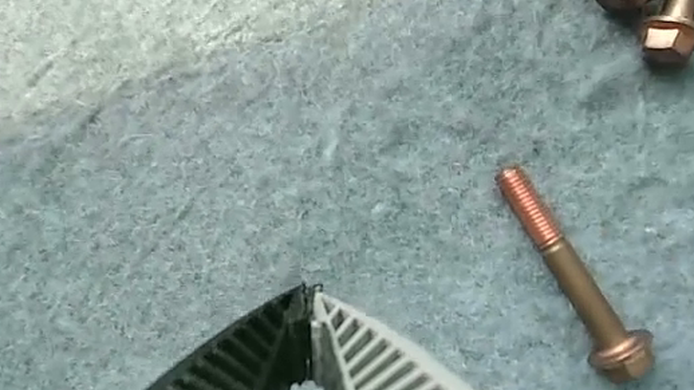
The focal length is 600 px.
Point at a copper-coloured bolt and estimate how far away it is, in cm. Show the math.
Position in the image: (622, 355)
Endpoints: (512, 210), (641, 376)
Span in the image = √((641 − 512)² + (376 − 210)²) = 210 px
Physical span ≈ 6.1 cm
Distance = focal length × physical span / span in the image = 600 × 6.1 / 210 = 17.4 cm
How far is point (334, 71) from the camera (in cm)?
20.5
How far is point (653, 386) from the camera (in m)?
0.193
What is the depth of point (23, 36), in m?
0.222
